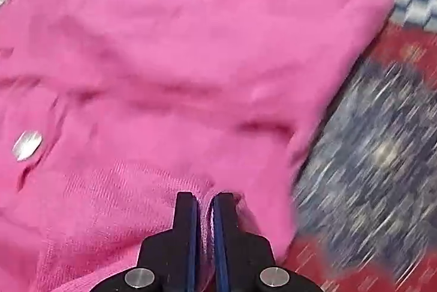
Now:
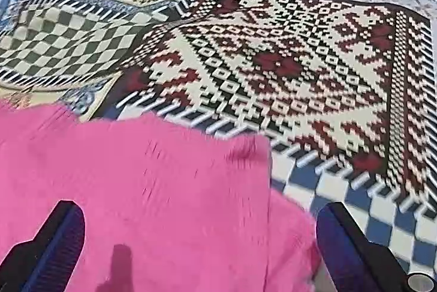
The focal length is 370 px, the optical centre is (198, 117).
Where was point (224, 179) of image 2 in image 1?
out of view
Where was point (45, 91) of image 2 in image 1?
out of view
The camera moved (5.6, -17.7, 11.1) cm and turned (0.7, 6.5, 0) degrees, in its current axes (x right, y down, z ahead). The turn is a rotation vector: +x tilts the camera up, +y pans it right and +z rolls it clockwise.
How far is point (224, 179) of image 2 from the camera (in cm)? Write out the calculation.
Match in image 1: out of view, so can't triangulate
Depth by eye ≈ 17.6 cm
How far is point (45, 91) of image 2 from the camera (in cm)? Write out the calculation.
Match in image 1: out of view, so can't triangulate
Depth by eye ≈ 28.2 cm
